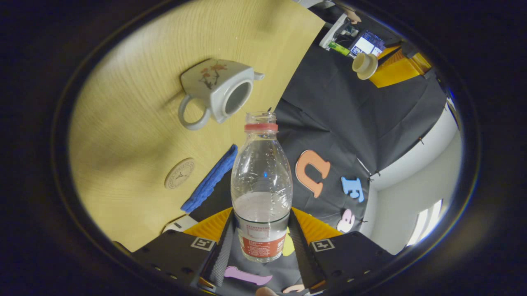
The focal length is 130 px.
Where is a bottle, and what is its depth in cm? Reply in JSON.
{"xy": [260, 176], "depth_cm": 10.2}
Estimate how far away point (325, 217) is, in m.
0.784
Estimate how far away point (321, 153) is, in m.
1.027
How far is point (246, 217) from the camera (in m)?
0.103
